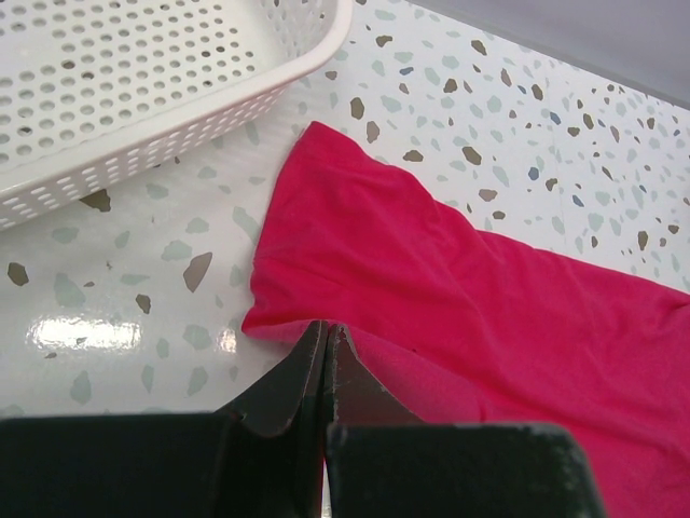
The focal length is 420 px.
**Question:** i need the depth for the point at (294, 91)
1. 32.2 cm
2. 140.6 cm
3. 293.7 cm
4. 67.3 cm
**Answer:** 1

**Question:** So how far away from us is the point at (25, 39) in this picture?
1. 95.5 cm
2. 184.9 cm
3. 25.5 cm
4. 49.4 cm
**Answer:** 3

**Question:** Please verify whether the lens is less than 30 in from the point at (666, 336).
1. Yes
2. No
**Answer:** 1

